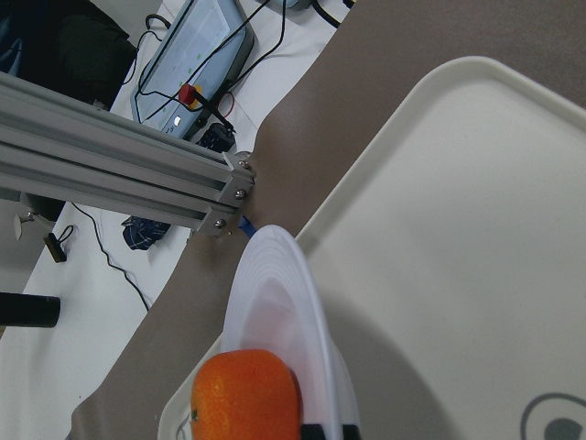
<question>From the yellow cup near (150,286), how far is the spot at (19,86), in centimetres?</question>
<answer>no yellow cup in view</answer>
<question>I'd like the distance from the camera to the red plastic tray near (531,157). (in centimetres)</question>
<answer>no red plastic tray in this image</answer>
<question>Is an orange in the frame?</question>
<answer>yes</answer>
